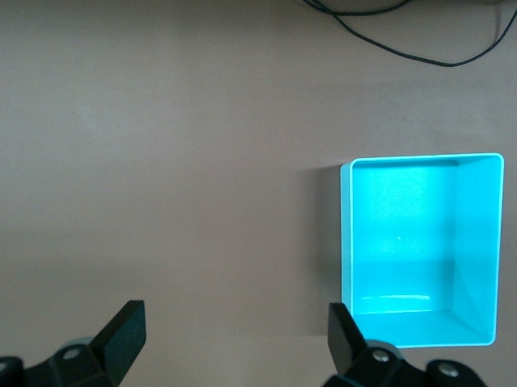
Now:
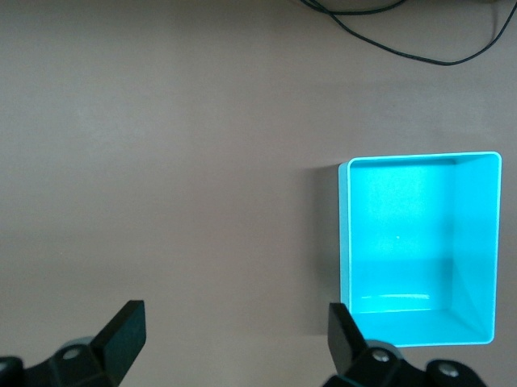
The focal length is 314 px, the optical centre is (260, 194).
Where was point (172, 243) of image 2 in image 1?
[173, 242]
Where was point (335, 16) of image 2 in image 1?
[338, 17]
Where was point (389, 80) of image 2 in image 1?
[392, 81]
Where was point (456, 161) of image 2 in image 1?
[458, 162]
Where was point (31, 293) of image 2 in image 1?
[31, 292]
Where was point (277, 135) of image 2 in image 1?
[279, 136]
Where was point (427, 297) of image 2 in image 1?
[428, 298]
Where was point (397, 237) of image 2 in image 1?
[399, 238]
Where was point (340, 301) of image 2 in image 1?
[341, 301]
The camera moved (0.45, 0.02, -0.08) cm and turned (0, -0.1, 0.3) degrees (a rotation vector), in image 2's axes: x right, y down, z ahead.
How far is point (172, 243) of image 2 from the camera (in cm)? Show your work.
In image 1: (173, 242)
Lens distortion: small
With the camera's turn undone = (173, 242) rotated by (0, 0.1, -0.3) degrees = (174, 242)
Parallax in x = 174 - 172 = 2 px, too small to triangulate
Depth ~ 60.8 cm
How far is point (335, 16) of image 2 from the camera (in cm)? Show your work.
In image 1: (338, 17)
Lens distortion: small
With the camera's turn undone = (338, 17) rotated by (0, 0.1, -0.3) degrees = (338, 17)
Parallax in x = 338 - 335 = 3 px, too small to triangulate
Depth ~ 55.8 cm
